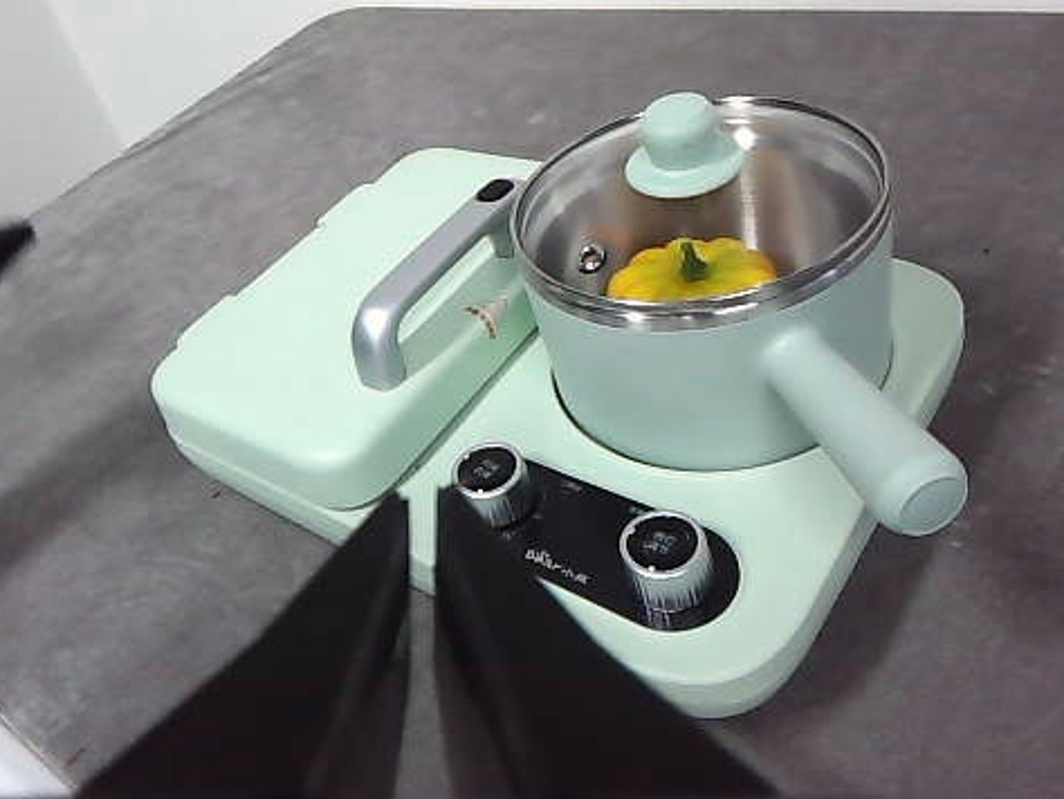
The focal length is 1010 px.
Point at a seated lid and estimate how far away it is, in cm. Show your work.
Pixel: (696, 176)
Opposite edges: (517, 210), (890, 210)
Span in the image = 890 − 517 = 373 px
Real span ≈ 15.1 cm
Distance from the camera = focal length × real span / span in the image = 1010 × 15.1 / 373 = 40.9 cm
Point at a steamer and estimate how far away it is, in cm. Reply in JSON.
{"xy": [703, 355], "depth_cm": 38.9}
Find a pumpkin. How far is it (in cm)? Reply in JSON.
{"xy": [690, 270], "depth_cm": 44.1}
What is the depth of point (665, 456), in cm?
43.2
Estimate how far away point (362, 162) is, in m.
0.876
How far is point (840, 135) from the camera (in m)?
0.432
